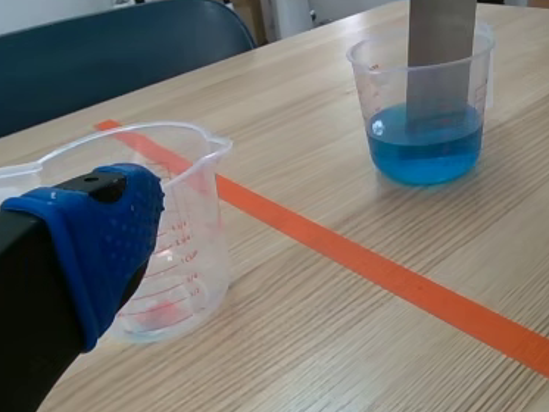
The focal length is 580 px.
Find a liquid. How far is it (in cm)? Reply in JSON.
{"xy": [433, 153], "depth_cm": 36.7}
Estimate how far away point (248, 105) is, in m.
0.57
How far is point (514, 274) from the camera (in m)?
0.30
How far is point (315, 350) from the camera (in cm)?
26.9
